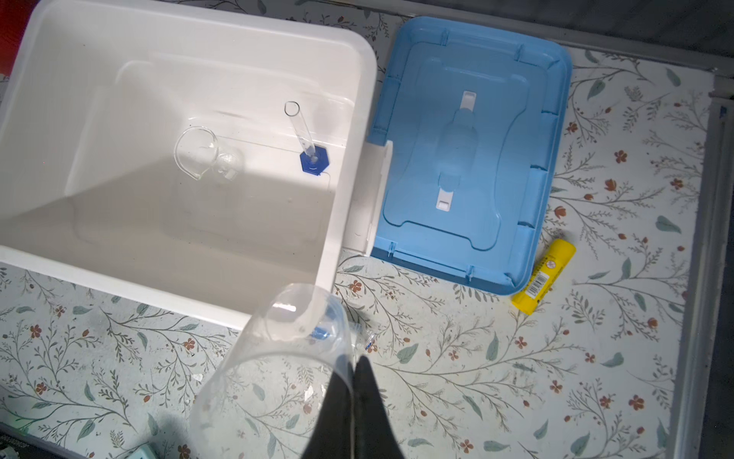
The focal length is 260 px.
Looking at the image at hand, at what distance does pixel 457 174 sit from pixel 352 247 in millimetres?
220

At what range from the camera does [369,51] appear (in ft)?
0.68

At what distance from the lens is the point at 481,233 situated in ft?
1.14

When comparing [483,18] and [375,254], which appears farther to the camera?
[483,18]

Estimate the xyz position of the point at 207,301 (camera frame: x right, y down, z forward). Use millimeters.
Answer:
(-115, 57, 202)

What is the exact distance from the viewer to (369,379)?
0.08 meters

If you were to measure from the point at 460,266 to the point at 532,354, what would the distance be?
5.38 inches

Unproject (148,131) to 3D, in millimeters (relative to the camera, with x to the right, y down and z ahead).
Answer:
(-278, -117, 349)

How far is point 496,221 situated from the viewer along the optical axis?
1.137 ft

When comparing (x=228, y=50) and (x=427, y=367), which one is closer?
(x=228, y=50)

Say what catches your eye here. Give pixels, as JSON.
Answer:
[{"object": "clear beaker", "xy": [273, 357]}]

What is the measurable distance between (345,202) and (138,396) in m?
0.42

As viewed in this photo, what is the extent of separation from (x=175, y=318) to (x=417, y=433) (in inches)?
14.44

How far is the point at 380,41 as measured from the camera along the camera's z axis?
1.286 feet

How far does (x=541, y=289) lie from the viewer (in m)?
0.31

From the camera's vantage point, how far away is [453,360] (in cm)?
33.7

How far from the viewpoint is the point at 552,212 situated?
346mm

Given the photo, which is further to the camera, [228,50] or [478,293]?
[478,293]
